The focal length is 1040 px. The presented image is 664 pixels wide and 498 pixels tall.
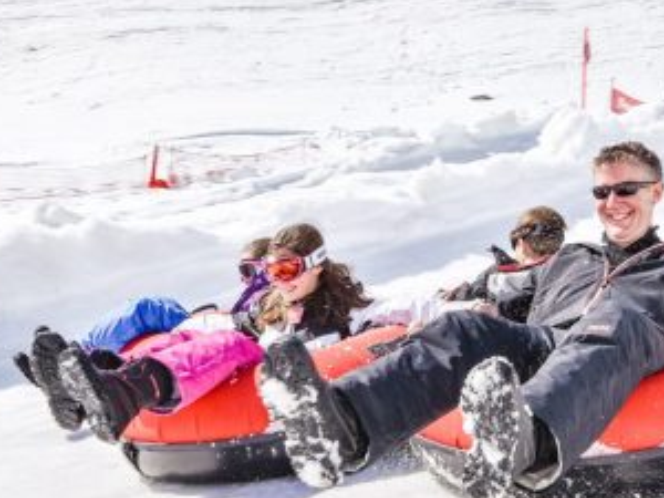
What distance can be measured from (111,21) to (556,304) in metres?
19.6

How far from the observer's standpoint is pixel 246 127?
15.3m

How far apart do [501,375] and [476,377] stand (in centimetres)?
6

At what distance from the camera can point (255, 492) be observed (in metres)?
3.45

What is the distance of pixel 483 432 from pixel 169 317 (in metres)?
2.42

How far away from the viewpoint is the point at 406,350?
277 cm

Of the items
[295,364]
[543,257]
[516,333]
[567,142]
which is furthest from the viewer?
[567,142]

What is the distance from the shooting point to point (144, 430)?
3.60 m

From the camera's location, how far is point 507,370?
2329 millimetres

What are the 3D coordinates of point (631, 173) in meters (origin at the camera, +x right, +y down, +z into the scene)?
(0.96, -0.24, 3.32)

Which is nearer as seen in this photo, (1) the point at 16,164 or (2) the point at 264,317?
(2) the point at 264,317

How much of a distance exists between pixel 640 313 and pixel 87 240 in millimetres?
4547

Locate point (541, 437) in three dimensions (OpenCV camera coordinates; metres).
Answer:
(0.50, 0.45, 2.45)

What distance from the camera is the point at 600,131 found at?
9.76 metres

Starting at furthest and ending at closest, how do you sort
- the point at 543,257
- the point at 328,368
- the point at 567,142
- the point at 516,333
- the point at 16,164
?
the point at 16,164 → the point at 567,142 → the point at 543,257 → the point at 328,368 → the point at 516,333

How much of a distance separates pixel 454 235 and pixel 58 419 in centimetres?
486

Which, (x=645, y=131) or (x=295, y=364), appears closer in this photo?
(x=295, y=364)

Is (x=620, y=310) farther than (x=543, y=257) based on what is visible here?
No

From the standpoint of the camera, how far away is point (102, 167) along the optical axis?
40.0 ft

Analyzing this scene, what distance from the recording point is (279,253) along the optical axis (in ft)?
13.4

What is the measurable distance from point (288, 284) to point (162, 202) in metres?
5.32

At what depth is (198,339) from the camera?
3.60 m

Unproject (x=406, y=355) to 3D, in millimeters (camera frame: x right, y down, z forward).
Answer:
(198, 283, 2757)
